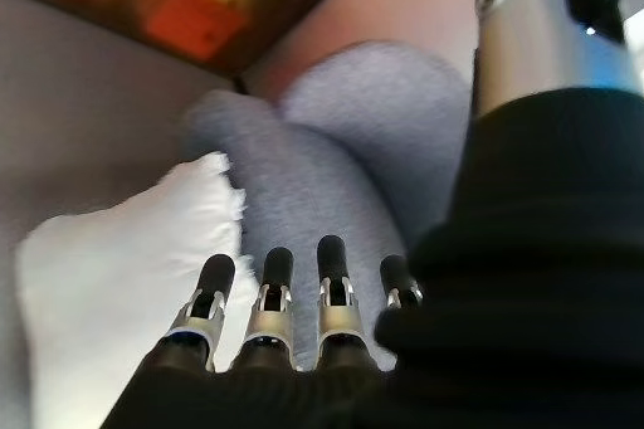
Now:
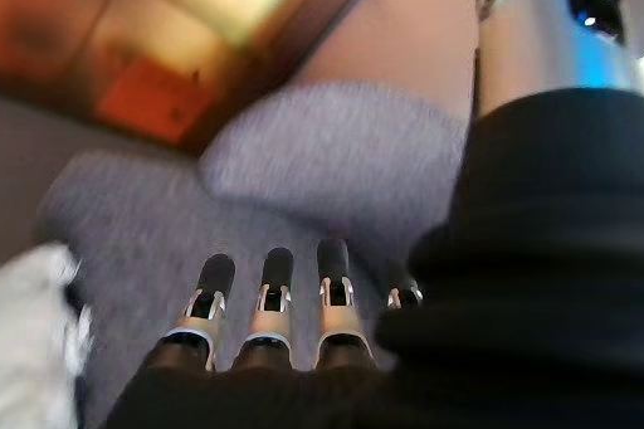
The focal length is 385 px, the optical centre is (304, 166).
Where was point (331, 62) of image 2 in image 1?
out of view
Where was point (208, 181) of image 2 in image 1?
[282, 111]
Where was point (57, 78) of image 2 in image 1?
[114, 0]
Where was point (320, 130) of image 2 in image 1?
[362, 77]
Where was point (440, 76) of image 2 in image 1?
[447, 27]
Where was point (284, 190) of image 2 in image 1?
[329, 120]
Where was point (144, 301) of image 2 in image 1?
[274, 191]
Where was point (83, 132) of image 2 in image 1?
[137, 51]
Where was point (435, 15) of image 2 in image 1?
out of view
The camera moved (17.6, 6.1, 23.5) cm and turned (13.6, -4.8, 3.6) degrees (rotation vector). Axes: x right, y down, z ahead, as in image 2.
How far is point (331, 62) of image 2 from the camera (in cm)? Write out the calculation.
In image 1: out of view, so can't triangulate
Depth by eye ~ 122.7 cm
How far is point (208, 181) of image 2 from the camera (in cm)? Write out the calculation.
In image 1: (282, 111)
Lens distortion: small
Corrected for the turn = (282, 111) rotated by (-13.6, 4.8, -3.6) degrees = (314, 203)
Parallax in x = 314 - 208 = 106 px
Pixels from centre = 314 - 304 = 10 px
Depth = (focal length * move right - pixels from centre * move ahead) / parallax = (385 * 17.6 - 10 * 23.5) / 106 = (6776 - 235) / 106 = 6541 / 106 = 61.7 cm
